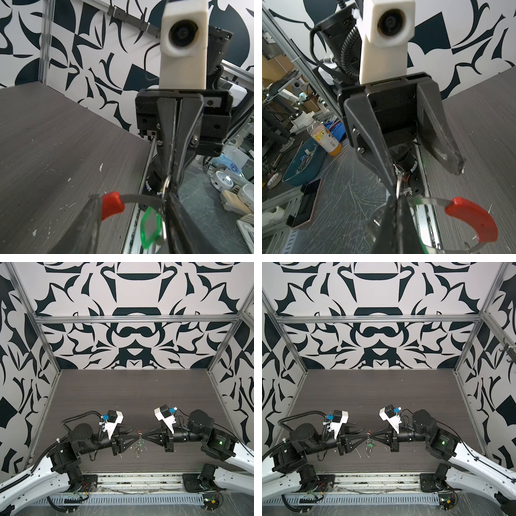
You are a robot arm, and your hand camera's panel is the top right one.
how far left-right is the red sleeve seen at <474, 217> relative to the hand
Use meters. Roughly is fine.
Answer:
0.05 m right
